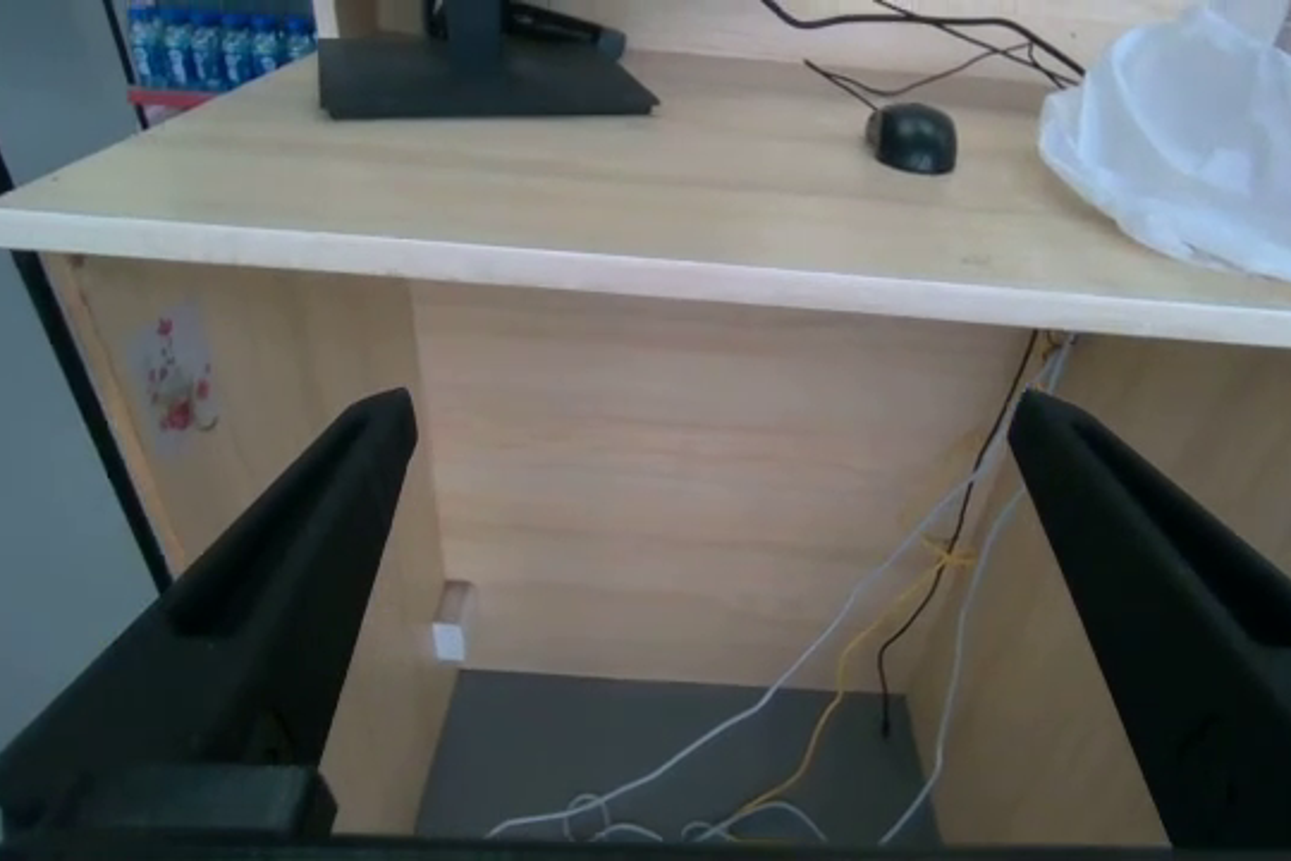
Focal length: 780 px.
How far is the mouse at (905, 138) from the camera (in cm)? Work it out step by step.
Real size ≈ 5.4 cm
Opposite edges: (866, 138), (955, 138)
Size in pixels = 955 - 866 = 89 px
Depth = focal length * real size / size in pixels = 780 * 5.4 / 89 = 47.3 cm
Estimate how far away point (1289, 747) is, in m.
0.072
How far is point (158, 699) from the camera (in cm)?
7.2
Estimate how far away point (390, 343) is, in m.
0.790
